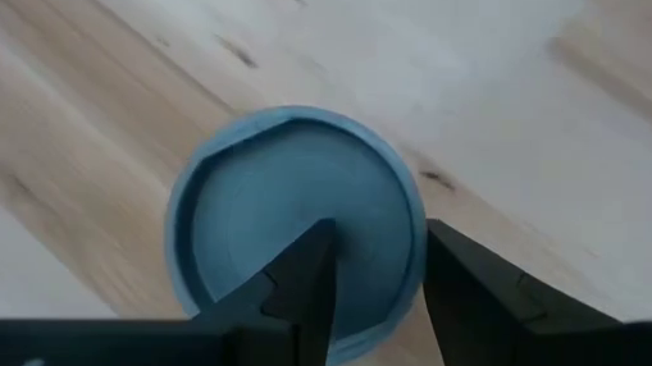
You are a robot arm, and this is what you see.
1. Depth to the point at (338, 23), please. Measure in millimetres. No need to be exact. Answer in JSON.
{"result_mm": 134}
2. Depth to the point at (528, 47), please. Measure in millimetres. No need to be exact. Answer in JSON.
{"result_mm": 124}
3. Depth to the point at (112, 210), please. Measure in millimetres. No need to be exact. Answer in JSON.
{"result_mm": 147}
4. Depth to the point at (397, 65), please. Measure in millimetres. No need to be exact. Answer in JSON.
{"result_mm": 131}
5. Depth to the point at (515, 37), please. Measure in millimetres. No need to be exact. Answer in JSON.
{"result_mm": 125}
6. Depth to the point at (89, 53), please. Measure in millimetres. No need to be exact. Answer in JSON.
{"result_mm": 149}
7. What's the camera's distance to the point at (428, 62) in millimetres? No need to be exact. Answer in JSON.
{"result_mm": 129}
